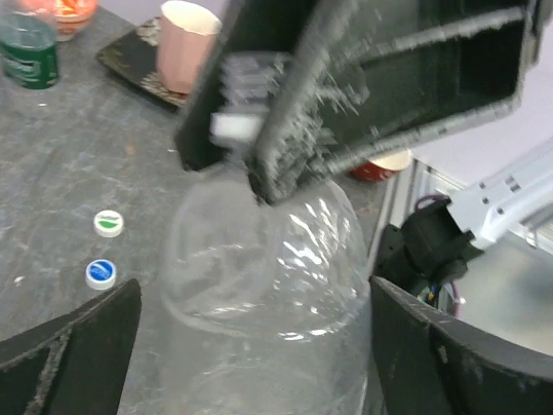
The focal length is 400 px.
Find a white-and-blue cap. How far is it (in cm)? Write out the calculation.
Location: (101, 271)
Edges: (85, 275), (116, 275)
Size in pixels = 116 - 85 = 31 px
Actual size ≈ 3.1 cm
Distance from the camera = focal length · actual size / size in pixels = 400 · 3.1 / 31 = 40.0 cm
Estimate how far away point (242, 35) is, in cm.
11.2
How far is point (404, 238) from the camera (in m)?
0.488
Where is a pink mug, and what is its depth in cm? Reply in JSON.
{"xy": [186, 42], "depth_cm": 55.6}
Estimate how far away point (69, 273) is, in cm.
42.8
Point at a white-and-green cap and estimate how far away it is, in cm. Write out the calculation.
Location: (108, 224)
Edges: (93, 223), (123, 223)
Size in pixels = 123 - 93 = 30 px
Actual size ≈ 3.3 cm
Distance from the camera = focal length · actual size / size in pixels = 400 · 3.3 / 30 = 44.0 cm
